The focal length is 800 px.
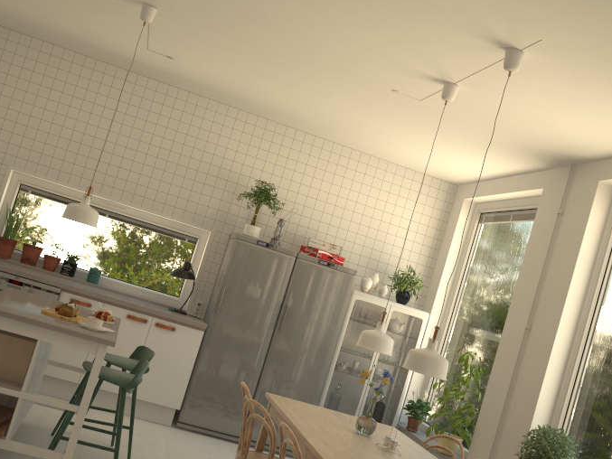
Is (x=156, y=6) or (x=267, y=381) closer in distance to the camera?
(x=156, y=6)

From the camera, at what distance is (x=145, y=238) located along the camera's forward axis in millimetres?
7524

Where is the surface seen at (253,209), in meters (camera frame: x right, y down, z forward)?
(-0.49, -0.19, 7.56)

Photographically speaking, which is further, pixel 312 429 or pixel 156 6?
pixel 156 6

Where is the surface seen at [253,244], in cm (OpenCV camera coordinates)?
(-46, 13, 703)

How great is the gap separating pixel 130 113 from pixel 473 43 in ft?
13.3

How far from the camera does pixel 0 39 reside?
7.12 m

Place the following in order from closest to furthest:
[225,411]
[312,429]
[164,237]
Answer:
[312,429] → [225,411] → [164,237]

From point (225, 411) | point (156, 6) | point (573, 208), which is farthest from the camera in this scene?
point (225, 411)

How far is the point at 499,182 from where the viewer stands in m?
7.05

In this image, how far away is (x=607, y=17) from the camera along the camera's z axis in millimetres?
3344

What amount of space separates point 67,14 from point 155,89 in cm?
147

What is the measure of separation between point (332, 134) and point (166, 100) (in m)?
1.55

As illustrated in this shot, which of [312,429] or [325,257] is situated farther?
[325,257]

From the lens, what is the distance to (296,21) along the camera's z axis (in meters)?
4.60

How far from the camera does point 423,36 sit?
4.22 metres

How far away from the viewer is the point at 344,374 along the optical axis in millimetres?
7244

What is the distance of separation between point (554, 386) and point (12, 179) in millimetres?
4946

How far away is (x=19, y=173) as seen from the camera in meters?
7.27

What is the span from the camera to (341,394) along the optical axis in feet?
23.7

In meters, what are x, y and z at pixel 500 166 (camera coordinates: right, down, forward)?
(1.61, -0.52, 6.61)

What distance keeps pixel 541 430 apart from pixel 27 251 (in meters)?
4.59

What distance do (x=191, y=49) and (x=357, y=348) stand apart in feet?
10.0
